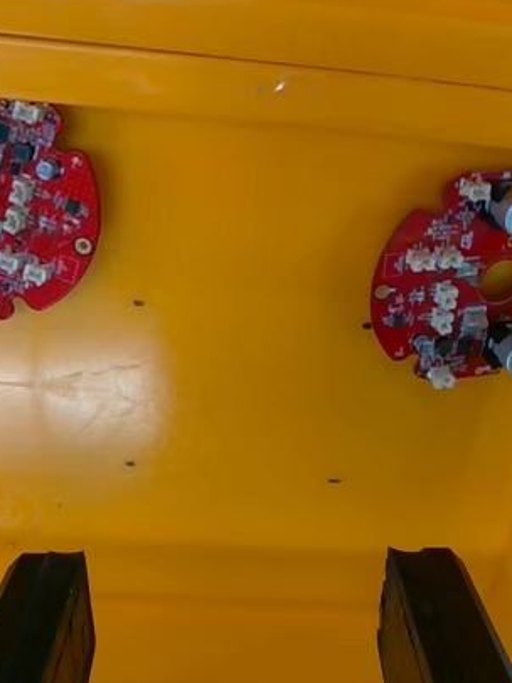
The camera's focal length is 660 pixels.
> which one is more distant point (418, 249) or point (216, 587)
point (216, 587)
> which one is more distant point (506, 614) or point (181, 246)
point (506, 614)
> which one is more distant point (347, 653) or point (189, 325)
point (347, 653)
> What's the z-distance of point (162, 195) from the camera, in mm? A rough figure will do.
~240 millimetres
> What's the distance between point (189, 325) and point (216, 587), in mm? A rough figure will do.
~161 millimetres
